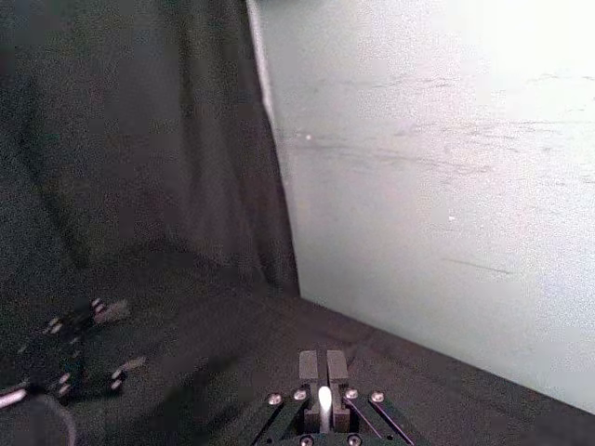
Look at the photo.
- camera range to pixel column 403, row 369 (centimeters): 42.7
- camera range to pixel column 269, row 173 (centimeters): 87.3
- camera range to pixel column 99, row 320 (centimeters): 39.8
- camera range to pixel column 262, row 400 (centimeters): 41.7
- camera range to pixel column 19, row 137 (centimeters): 63.9
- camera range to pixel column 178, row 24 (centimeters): 73.0
